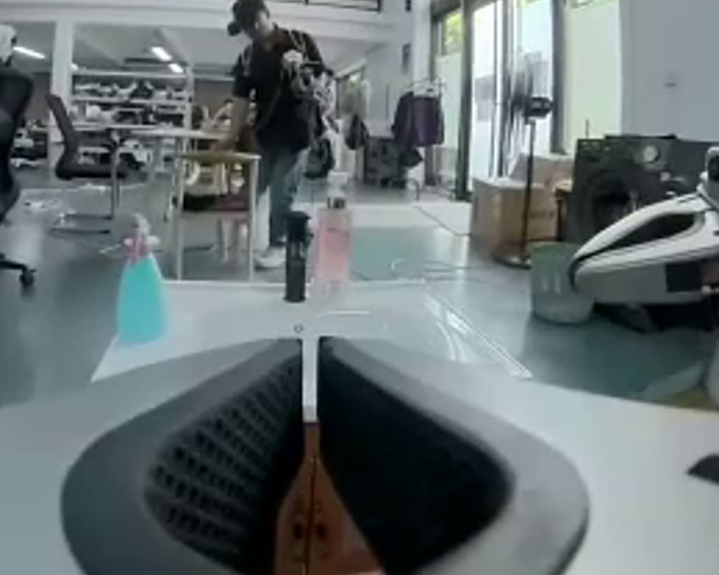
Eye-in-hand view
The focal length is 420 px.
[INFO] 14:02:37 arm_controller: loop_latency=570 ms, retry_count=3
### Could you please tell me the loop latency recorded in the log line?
The recorded loop latency is 570 ms.

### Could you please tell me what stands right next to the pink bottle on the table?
A slim black bottle

### Measure how far point (159, 354) and point (523, 179) are from each other. (in feet) Roughly is fine. Leave out the unit.
11

### Which is the closer of the two, point (351, 326) or point (514, 31)?
point (351, 326)

### Relative to the bottle seen at (142, 287), how far back does point (523, 179) sit, in feet? Roughly is fine. Leave out the unit.
9

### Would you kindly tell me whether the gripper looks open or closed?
Closed, or very nearly closed

### How much farther off is point (501, 98) than point (159, 354), in feet? Roughly is fine. Leave out the unit.
12

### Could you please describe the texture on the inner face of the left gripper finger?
Ridged, grid-like black texture

